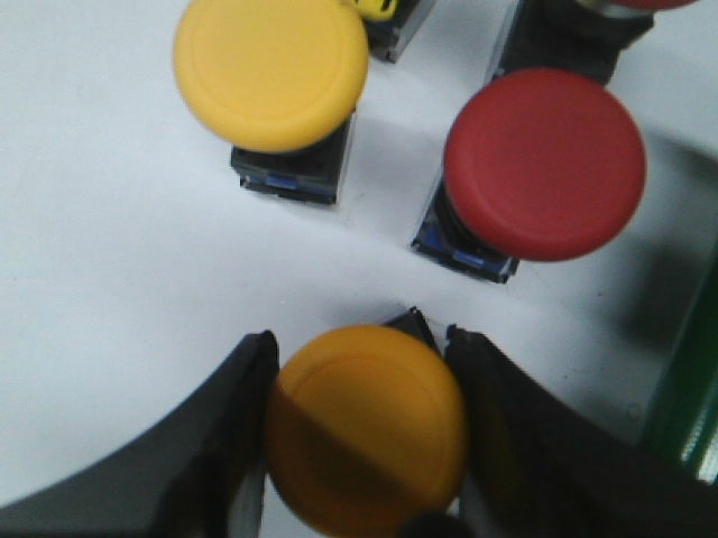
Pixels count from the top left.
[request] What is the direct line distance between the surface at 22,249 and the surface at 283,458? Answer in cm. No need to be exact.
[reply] Close to 13 cm.
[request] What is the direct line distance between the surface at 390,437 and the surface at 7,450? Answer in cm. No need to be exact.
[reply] Close to 14 cm.
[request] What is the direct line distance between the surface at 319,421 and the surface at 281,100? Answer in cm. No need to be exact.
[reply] Close to 6 cm.
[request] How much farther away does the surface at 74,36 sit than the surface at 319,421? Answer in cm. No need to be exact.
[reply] Close to 9 cm.
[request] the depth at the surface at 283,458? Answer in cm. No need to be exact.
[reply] Approximately 9 cm.
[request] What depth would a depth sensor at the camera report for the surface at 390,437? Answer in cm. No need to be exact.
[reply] About 9 cm from the camera.
